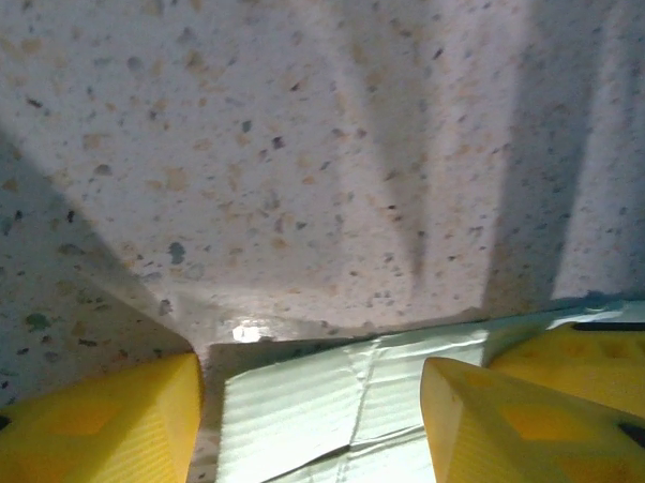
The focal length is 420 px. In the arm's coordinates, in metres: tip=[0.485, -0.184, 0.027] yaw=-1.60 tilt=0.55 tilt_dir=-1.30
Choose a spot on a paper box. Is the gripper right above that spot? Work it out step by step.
Paper box: pixel (284, 412)
Spot straight below the gripper: (285, 350)
Offset right in the image ~ 0.000 m
Offset up in the image ~ -0.020 m
Image right, in the arm's axes = (cos(yaw), sin(yaw)) = (cos(-1.60), sin(-1.60)) = (-0.029, -1.000)
Image up, in the arm's axes = (-sin(yaw), cos(yaw)) = (1.000, -0.029)
Move = offset right * image right + offset up * image up = 0.000 * (-0.029, -1.000) + (-0.020) * (1.000, -0.029) = (-0.020, 0.001) m
New position = tip + move = (0.485, -0.184) + (-0.020, 0.001) = (0.465, -0.183) m
Distance to move = sqrt((-0.020)**2 + 0.001**2) = 0.02002 m
Lined up (within 0.02 m)? 0.02002 >= 0.02, so no
